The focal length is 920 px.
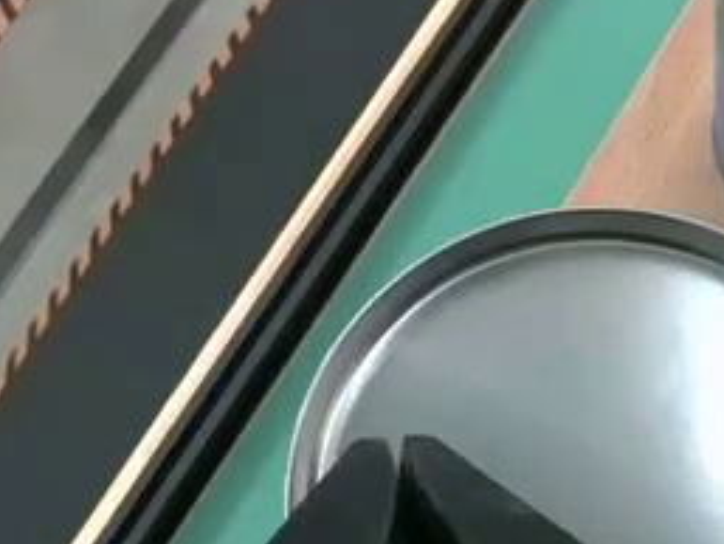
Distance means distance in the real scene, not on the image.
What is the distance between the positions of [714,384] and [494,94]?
306mm

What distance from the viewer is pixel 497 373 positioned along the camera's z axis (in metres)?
0.125

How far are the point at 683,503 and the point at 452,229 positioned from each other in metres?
0.282

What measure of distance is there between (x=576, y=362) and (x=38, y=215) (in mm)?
1682

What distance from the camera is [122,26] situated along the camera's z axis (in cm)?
181.2

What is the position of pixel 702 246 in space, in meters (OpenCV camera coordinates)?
(0.047, -0.003, 0.129)

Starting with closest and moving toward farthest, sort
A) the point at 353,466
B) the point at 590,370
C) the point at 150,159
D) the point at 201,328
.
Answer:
the point at 353,466 → the point at 590,370 → the point at 201,328 → the point at 150,159

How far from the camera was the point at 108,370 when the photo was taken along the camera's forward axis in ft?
4.754

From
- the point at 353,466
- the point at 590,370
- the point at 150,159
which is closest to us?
the point at 353,466

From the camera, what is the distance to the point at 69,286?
5.082ft

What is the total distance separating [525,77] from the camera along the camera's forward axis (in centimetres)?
40.9

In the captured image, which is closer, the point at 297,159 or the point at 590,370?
the point at 590,370

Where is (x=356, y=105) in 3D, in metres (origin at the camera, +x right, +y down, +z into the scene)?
(-0.012, -0.266, 1.493)

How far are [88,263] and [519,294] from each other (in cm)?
151.0

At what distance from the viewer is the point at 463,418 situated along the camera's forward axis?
0.122 m

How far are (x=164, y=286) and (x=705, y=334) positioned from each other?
1401 millimetres

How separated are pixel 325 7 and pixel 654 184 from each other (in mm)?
1474

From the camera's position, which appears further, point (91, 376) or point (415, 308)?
point (91, 376)

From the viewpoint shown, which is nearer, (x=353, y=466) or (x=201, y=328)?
(x=353, y=466)

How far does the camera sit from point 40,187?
170.5cm

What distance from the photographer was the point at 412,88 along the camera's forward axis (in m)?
0.418

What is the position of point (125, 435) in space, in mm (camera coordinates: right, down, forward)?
(-367, 253, 1384)

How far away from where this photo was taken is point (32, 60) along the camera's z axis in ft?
6.092
